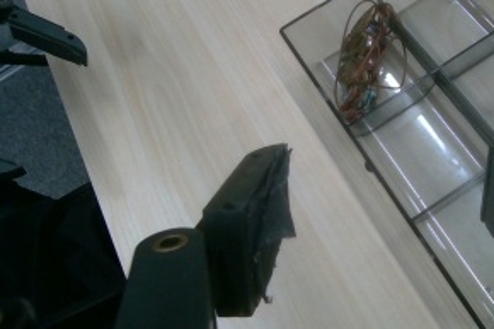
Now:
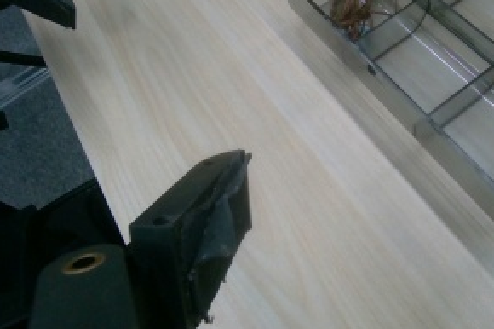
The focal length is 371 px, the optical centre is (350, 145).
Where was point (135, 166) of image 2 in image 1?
[141, 213]
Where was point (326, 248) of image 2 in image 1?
[315, 320]
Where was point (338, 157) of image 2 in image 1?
[333, 229]
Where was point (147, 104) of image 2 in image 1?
[154, 148]
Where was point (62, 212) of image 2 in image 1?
[77, 217]
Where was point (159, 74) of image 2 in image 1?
[166, 116]
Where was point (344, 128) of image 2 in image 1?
[342, 199]
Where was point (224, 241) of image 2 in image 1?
on the gripper
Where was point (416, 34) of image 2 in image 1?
[423, 102]
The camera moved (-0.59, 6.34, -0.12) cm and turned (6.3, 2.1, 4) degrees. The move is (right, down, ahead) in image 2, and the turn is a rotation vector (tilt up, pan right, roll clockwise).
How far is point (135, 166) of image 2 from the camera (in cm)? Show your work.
Same point in image 1: (141, 213)
Lens distortion: small
Without the rotation = (141, 213) rotated by (-6.3, -2.1, -4) degrees = (123, 274)
Disparity in y = 274 - 166 = 108 px
Pixels from centre = 274 - 145 = 129 px
Depth = (focal length * move down - pixels from centre * move ahead) / disparity = (371 * 6.34 - 129 * (-0.12)) / 108 = (2352.14 - (-15.48)) / 108 = 2367.62 / 108 = 21.9 cm
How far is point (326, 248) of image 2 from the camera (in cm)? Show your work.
Same point in image 1: (315, 320)
Lens distortion: small
Without the rotation = (315, 320) rotated by (-6.3, -2.1, -4) degrees = (313, 376)
Disparity in y = 376 - 248 = 128 px
Pixels from centre = 376 - 145 = 231 px
Depth = (focal length * move down - pixels from centre * move ahead) / disparity = (371 * 6.34 - 231 * (-0.12)) / 128 = (2352.14 - (-27.72)) / 128 = 2379.86 / 128 = 18.6 cm
